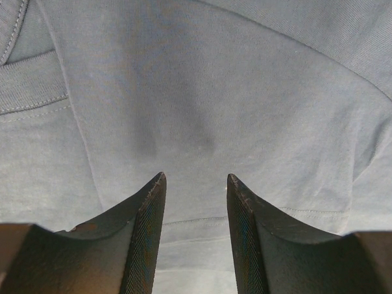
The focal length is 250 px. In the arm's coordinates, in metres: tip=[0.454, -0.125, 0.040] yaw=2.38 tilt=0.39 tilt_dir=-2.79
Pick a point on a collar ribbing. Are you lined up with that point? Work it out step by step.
Collar ribbing: at (25, 84)
Going straight down, the gripper lands at: (189, 154)
Offset right in the image ≈ -0.087 m
Offset up in the image ≈ 0.054 m
Image right, in the arm's axes = (cos(yaw), sin(yaw)) = (cos(2.38), sin(2.38)) = (-0.724, 0.690)
Image up, in the arm's axes = (-sin(yaw), cos(yaw)) = (-0.690, -0.724)
Move = offset right · image right + offset up · image up = -0.087 · (-0.724, 0.690) + 0.054 · (-0.690, -0.724) = (0.026, -0.099) m
New position = tip + move = (0.454, -0.125) + (0.026, -0.099) = (0.480, -0.224) m
Distance to move = √(0.026² + (-0.099)²) = 0.102 m
Lined up (within 0.02 m)? 0.102 ≥ 0.02, so no
